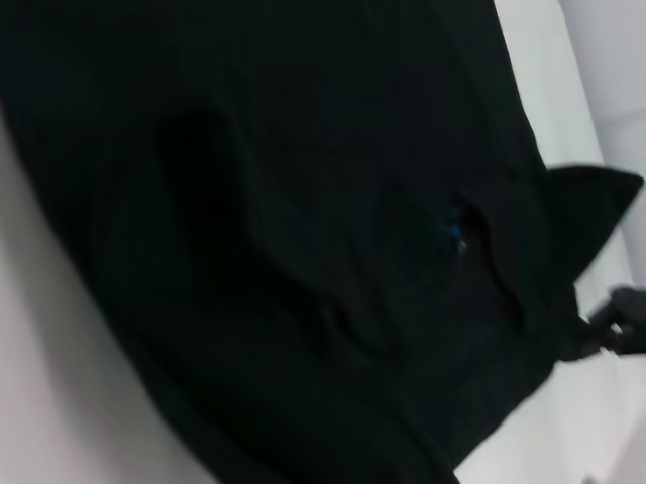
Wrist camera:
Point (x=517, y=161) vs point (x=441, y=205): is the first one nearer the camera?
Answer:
No
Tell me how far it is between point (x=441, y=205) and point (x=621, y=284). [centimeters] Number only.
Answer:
52
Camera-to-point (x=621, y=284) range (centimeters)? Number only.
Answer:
78
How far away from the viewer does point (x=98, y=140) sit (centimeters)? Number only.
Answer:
19
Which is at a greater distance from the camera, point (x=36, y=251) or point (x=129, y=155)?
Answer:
point (x=129, y=155)
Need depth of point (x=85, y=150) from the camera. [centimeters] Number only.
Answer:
18
